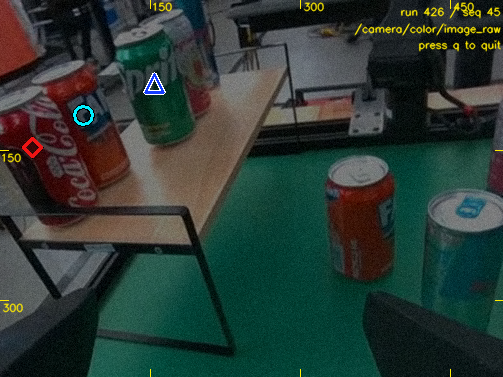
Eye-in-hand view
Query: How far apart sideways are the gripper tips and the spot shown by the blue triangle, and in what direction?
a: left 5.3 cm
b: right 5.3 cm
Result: a
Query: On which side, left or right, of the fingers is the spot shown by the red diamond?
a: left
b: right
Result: a
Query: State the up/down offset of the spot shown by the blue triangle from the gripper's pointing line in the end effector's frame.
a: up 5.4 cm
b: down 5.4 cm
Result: a
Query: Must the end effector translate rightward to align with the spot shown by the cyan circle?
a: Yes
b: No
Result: b
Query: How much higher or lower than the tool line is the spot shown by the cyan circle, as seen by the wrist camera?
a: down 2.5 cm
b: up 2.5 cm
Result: b
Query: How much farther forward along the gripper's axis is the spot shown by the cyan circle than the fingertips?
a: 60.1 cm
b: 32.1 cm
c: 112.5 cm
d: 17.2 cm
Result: b
